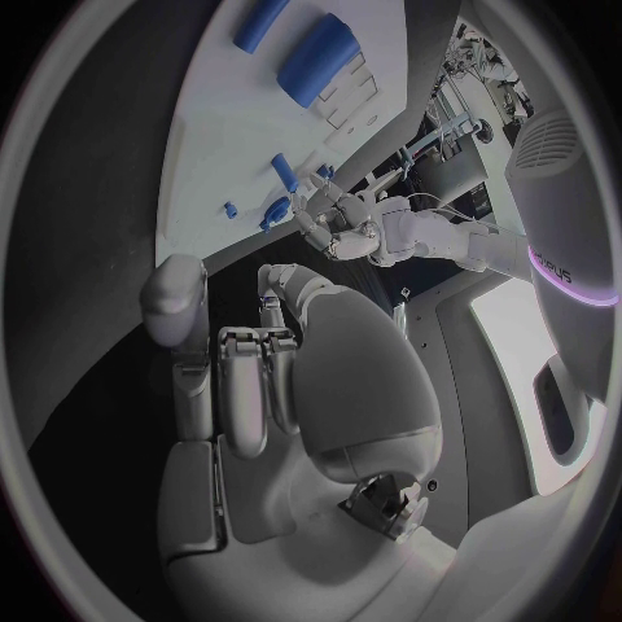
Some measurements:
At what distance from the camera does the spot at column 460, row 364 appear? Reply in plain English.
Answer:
Around 152.4 centimeters.
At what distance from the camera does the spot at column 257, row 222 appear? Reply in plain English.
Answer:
Around 31.8 centimeters.
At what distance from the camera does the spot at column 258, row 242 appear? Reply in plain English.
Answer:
Around 46.9 centimeters.
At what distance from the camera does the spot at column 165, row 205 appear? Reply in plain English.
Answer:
Around 10.9 centimeters.
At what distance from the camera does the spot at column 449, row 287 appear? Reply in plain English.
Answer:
Around 226.8 centimeters.
